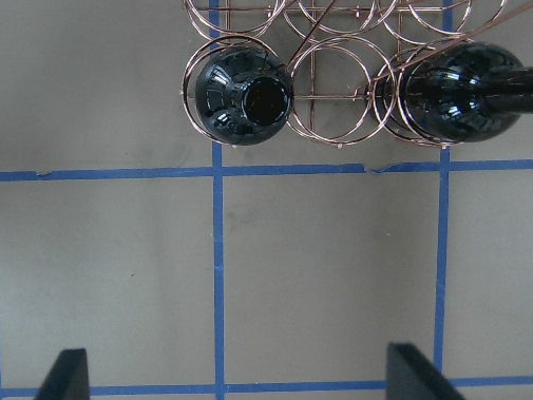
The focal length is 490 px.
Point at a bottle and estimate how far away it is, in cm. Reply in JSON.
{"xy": [243, 86], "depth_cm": 25.8}
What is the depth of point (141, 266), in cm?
51.5
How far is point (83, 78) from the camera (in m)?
0.495
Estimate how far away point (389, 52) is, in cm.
49.0
